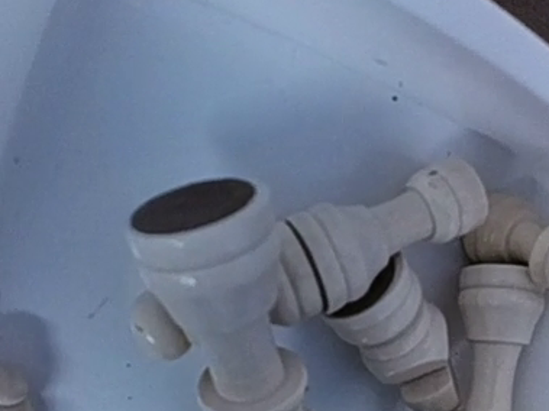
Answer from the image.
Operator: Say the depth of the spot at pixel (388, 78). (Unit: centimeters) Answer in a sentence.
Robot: The spot at pixel (388, 78) lies at roughly 7.5 cm from the camera.
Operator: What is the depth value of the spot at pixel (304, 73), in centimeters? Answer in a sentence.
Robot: In this image, the depth of the spot at pixel (304, 73) is roughly 7.5 cm.
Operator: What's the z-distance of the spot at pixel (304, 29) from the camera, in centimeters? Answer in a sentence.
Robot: The distance from the camera to the spot at pixel (304, 29) is 6.3 cm.
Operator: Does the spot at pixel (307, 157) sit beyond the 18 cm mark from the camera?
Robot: Nope.
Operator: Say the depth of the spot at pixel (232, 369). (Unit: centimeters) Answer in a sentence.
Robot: Seen from the camera, the spot at pixel (232, 369) lies at a depth of 6.2 cm.
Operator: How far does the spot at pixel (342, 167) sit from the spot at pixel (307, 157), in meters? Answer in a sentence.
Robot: The distance from the spot at pixel (307, 157) to the spot at pixel (342, 167) is 0.007 m.
